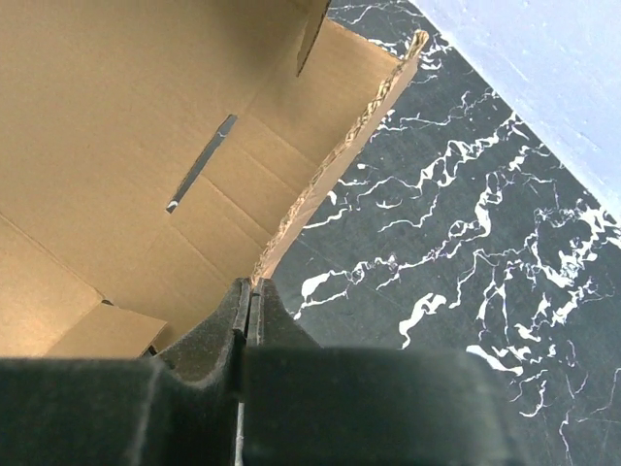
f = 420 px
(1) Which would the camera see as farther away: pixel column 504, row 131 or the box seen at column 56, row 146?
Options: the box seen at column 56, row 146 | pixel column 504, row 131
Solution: pixel column 504, row 131
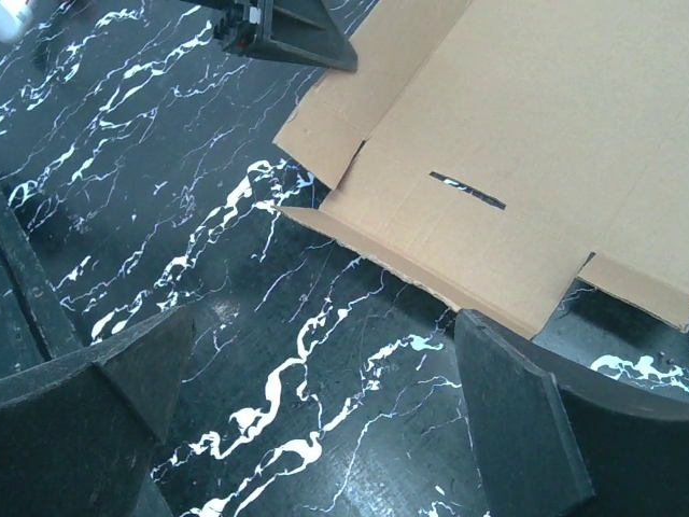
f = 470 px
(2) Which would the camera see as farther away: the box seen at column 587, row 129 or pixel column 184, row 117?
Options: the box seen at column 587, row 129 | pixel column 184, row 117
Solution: pixel column 184, row 117
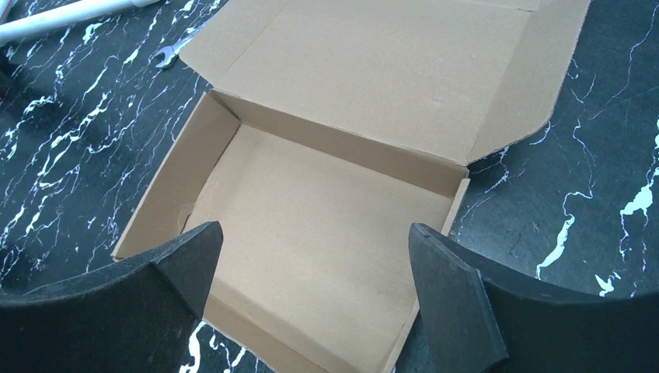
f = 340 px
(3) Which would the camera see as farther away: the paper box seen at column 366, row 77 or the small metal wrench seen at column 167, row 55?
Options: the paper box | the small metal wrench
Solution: the small metal wrench
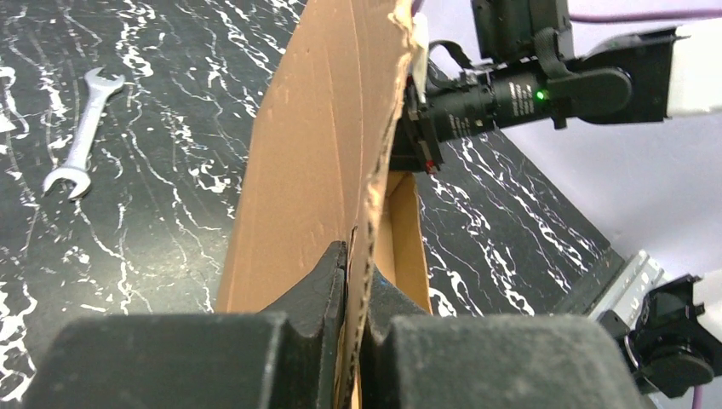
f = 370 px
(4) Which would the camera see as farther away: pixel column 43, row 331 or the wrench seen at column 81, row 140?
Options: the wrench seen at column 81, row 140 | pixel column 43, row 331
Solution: the wrench seen at column 81, row 140
